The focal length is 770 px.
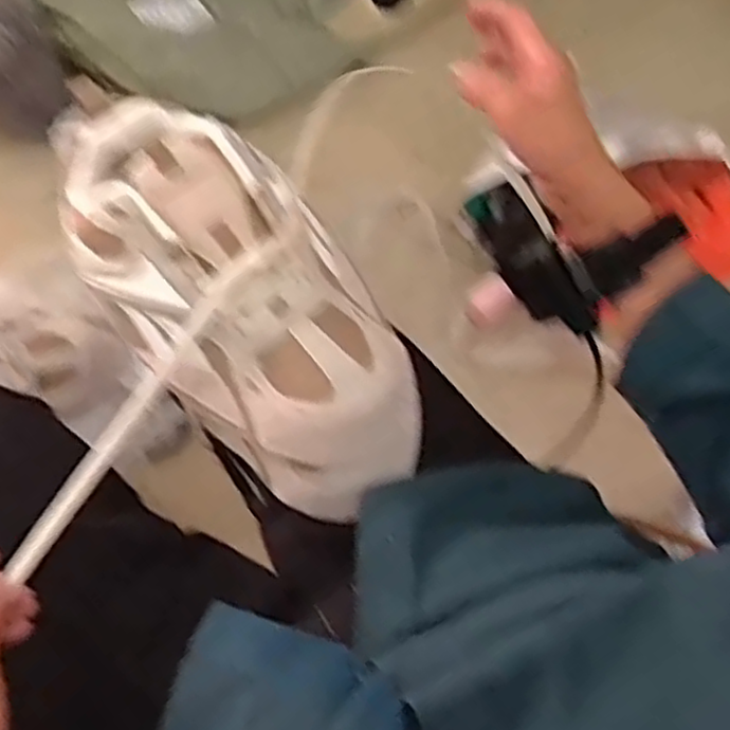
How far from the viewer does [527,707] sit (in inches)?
10.96

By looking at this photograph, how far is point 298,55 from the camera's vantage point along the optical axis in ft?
3.570

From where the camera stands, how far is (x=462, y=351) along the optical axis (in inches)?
38.99

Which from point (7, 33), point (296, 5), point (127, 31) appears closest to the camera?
point (7, 33)

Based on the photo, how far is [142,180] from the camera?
445mm

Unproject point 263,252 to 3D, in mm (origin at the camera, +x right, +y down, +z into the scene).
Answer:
(-59, -66, 449)

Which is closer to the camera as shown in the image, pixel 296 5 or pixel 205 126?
pixel 205 126

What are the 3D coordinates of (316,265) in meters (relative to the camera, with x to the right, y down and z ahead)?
(-0.029, -0.061, 0.469)

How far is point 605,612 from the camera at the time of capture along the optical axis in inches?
13.20

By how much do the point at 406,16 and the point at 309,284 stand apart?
821 millimetres

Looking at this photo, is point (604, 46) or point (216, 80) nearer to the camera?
point (216, 80)

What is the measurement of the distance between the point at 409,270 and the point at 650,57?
0.534 meters

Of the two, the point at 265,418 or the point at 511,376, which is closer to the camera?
the point at 265,418

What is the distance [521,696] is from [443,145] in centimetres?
85.8

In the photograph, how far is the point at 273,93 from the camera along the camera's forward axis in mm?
1099

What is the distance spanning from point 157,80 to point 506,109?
745 mm

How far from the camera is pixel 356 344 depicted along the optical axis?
45.0cm

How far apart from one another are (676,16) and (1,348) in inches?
42.22

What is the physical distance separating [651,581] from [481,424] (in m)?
0.210

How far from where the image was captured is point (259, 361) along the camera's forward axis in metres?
0.440

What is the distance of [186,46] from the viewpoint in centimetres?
105.9

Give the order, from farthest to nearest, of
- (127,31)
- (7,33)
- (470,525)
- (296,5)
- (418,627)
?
(296,5) → (127,31) → (7,33) → (470,525) → (418,627)

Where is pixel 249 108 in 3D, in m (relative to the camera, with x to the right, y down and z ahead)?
(-0.166, -0.369, 1.104)
